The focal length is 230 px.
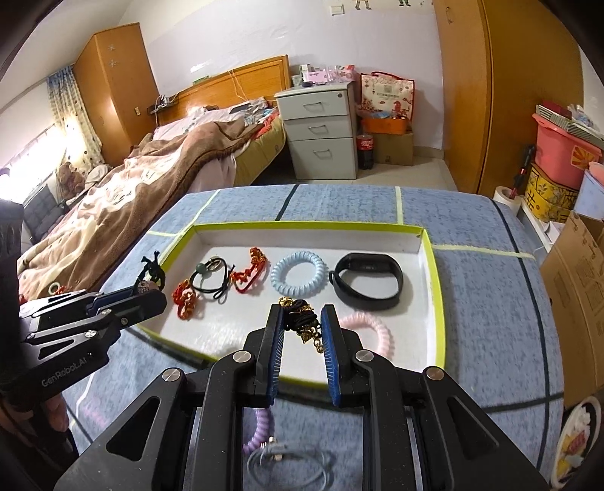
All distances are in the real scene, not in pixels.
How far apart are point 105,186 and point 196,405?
167.8 cm

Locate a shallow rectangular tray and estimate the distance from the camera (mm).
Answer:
(434, 272), 164 mm

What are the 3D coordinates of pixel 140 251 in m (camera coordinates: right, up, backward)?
(-0.266, 0.004, -0.322)

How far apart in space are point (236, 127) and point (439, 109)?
1.333 m

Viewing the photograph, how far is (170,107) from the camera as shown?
1.635 metres

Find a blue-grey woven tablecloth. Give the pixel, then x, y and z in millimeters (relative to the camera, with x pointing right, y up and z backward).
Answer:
(491, 302), at (176, -45, -158)

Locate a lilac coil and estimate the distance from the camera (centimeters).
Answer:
[259,431], 12.7 centimeters

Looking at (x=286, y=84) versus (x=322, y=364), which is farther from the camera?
(x=286, y=84)

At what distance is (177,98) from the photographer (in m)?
1.557

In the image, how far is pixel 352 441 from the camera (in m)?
0.117

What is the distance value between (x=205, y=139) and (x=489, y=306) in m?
0.981

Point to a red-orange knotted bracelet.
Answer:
[185, 302]

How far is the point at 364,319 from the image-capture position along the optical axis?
177mm

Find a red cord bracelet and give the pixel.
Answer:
(249,276)

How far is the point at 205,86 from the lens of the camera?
1433 millimetres

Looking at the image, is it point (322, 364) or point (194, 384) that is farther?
point (322, 364)

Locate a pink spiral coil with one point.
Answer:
[376, 326]

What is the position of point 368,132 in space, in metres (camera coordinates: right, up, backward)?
(0.426, 0.759, -1.268)

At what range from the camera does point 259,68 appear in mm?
1246

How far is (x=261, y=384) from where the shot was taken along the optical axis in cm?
6.8

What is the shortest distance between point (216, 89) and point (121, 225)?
59.33 inches

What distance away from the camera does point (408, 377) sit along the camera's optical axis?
69mm

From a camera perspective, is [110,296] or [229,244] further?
[229,244]
